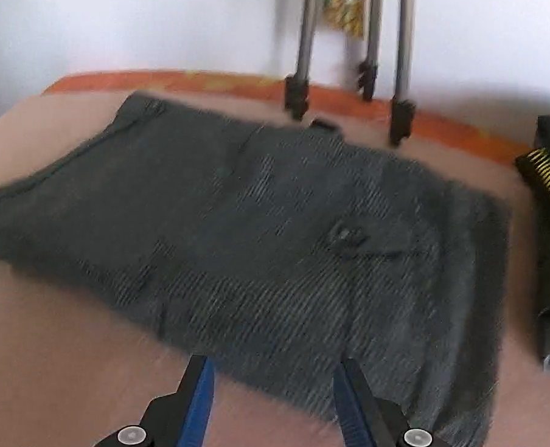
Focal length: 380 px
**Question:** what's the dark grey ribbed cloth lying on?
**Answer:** a pinkish-brown surface

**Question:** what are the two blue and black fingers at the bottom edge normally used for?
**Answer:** gripping and picking things up

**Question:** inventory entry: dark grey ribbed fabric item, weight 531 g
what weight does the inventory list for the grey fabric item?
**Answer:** 531 g

**Question:** the surface at (274, 318) or the surface at (285, 152) nearer to camera
**Answer:** surface at (274, 318)

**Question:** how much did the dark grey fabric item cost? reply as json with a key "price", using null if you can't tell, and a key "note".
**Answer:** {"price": null, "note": "can't tell the price from the photo"}

**Question:** Which is more close to camera, the point @ (22, 363) or the surface at (358, 13)?
**Answer:** point @ (22, 363)

